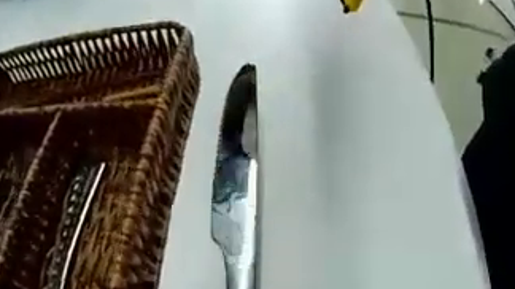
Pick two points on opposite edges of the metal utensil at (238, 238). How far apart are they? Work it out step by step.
Actual size ≈ 1.8 cm
Edges: (213, 238), (258, 238)
Size in pixels = 258 − 213 = 45 px
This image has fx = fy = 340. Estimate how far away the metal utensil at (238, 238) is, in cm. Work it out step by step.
Distance = focal length × actual size / size in pixels = 340 × 1.8 / 45 = 13.6 cm
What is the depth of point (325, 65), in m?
0.288
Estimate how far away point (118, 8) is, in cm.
39.1
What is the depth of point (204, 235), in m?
0.207
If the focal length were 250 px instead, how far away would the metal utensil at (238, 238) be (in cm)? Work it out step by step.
Distance = focal length × actual size / size in pixels = 250 × 1.8 / 45 = 10.0 cm
